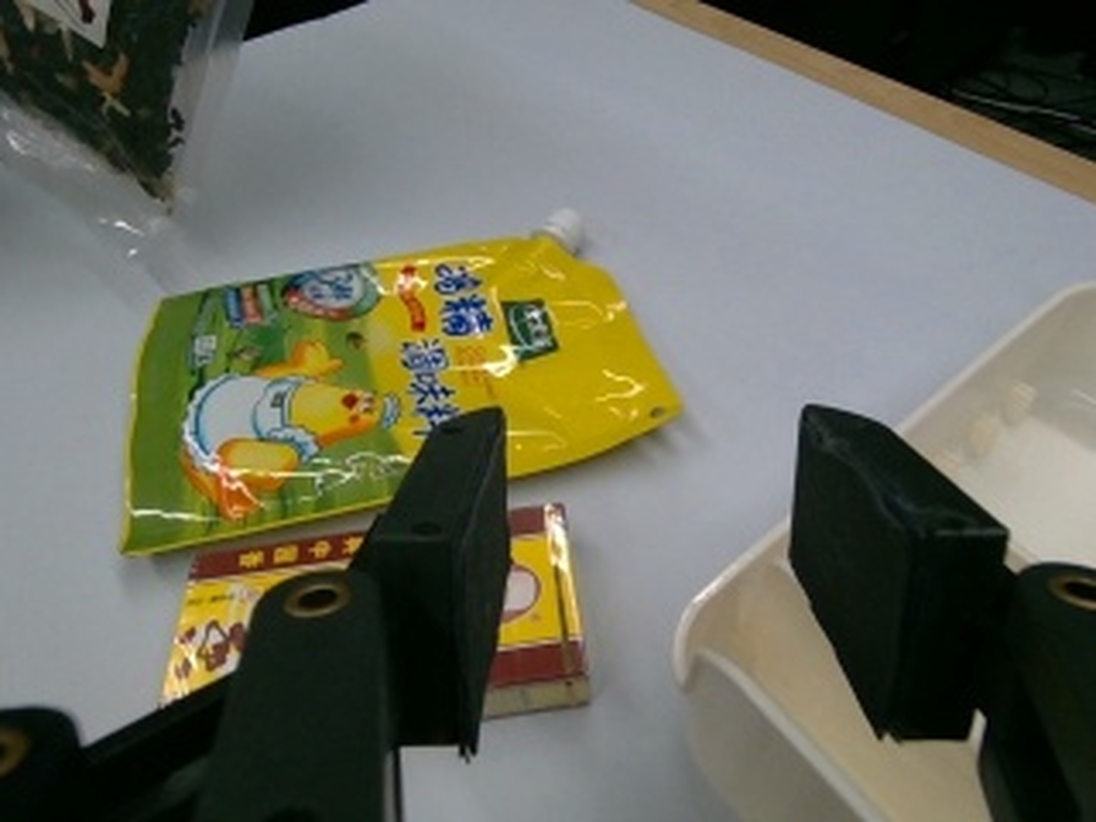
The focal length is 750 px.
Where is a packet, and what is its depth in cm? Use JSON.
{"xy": [309, 368], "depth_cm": 29.2}
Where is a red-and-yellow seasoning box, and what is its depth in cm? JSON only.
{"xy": [542, 659], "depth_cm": 21.0}
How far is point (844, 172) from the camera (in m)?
0.406
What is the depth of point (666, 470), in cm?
28.1
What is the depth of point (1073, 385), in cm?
28.4
